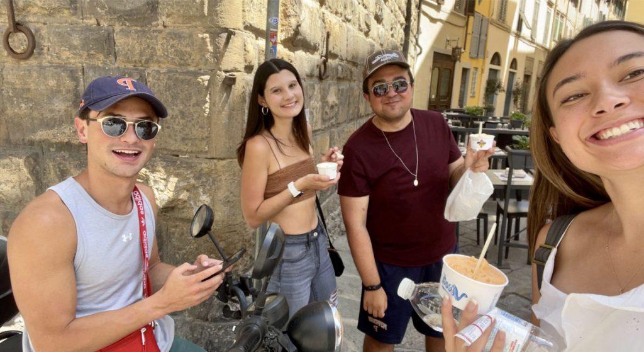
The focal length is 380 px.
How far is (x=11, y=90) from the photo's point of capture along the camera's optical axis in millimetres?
2455

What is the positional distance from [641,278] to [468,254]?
3658 mm

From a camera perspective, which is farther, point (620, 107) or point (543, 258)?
point (543, 258)

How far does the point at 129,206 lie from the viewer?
1539mm

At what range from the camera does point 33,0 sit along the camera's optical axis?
2.33m

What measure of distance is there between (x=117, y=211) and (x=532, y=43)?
2657 centimetres

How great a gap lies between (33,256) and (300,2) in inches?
98.4

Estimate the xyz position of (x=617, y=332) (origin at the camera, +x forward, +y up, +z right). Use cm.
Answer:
(99, -41, 77)

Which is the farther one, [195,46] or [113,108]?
[195,46]

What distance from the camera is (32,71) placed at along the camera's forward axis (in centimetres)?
240

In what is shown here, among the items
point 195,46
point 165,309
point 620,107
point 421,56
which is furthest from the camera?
point 421,56

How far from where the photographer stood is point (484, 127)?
893 cm

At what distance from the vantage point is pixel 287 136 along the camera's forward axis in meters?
2.31

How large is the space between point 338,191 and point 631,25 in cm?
155

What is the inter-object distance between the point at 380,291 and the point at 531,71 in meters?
27.0

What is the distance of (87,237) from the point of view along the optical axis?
1.30 meters

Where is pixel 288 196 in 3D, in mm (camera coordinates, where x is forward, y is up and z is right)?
(2039, -109, -178)

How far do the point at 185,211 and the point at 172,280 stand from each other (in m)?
1.30

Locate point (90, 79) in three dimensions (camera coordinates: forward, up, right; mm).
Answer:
(2361, 605, -1449)

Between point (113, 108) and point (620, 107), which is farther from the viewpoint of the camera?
point (113, 108)

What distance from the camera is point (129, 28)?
7.48ft

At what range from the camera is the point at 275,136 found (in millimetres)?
2248

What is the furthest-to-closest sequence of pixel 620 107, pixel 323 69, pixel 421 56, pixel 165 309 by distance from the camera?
pixel 421 56 > pixel 323 69 > pixel 165 309 > pixel 620 107
